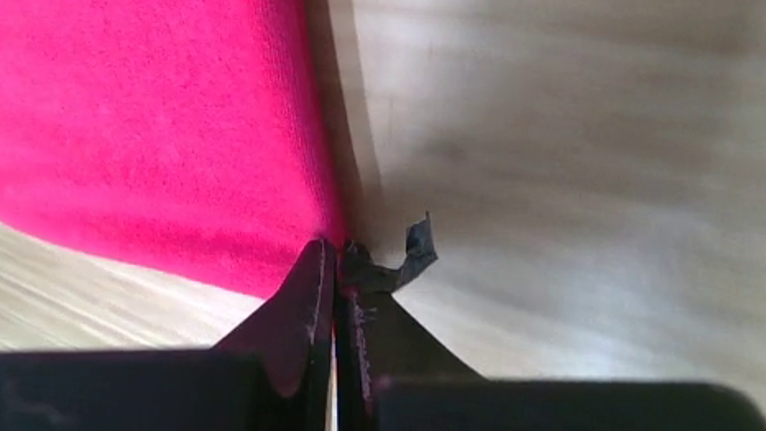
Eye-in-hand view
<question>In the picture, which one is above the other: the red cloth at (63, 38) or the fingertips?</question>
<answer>the red cloth at (63, 38)</answer>
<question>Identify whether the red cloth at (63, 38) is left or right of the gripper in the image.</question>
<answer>left</answer>
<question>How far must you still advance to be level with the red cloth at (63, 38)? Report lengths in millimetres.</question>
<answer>48 mm</answer>
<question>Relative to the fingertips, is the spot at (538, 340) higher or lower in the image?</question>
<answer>lower</answer>
